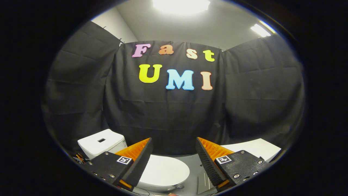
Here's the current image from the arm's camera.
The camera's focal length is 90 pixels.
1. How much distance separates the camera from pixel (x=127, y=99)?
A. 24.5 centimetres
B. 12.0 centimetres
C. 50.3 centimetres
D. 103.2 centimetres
D.
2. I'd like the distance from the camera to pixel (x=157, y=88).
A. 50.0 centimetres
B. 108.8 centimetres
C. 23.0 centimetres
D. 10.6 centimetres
B.
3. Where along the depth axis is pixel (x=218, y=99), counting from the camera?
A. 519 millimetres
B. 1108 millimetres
B.
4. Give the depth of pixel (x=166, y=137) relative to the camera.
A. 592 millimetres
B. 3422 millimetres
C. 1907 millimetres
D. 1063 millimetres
D.
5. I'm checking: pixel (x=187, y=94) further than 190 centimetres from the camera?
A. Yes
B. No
B.
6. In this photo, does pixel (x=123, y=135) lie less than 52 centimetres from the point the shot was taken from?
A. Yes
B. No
B.
